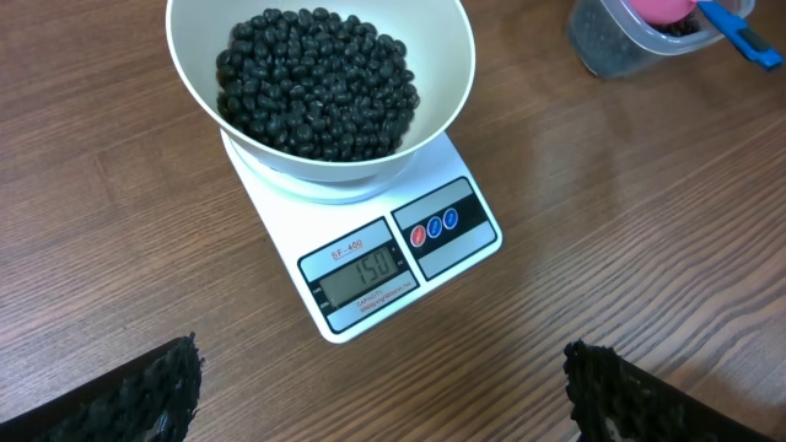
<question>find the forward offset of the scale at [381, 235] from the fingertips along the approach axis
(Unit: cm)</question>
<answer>17 cm</answer>
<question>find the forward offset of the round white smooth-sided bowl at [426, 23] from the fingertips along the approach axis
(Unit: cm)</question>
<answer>23 cm</answer>
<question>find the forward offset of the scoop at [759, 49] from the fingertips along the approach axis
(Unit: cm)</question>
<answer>27 cm</answer>
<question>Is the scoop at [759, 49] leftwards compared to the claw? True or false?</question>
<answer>false</answer>
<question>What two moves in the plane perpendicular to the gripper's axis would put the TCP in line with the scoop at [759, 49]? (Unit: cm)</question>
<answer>right by 29 cm; up by 6 cm</answer>
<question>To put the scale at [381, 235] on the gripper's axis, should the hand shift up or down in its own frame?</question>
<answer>down</answer>
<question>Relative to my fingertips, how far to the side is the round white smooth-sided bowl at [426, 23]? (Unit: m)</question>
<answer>right by 0.02 m</answer>
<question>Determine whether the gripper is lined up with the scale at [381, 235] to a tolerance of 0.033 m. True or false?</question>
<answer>false</answer>
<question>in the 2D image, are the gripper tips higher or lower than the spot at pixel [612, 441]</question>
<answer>higher</answer>
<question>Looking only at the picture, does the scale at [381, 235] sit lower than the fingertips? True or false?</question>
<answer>false</answer>
